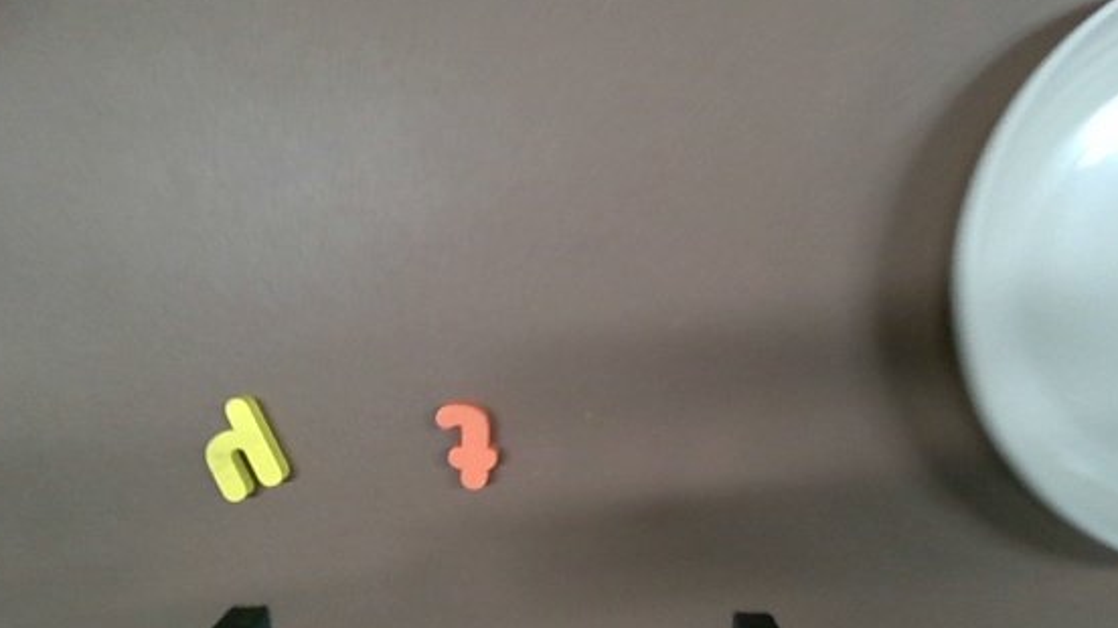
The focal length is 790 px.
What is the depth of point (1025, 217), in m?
0.256
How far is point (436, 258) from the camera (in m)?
0.273
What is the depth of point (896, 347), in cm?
27.0
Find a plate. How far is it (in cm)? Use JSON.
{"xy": [1078, 240], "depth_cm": 25.8}
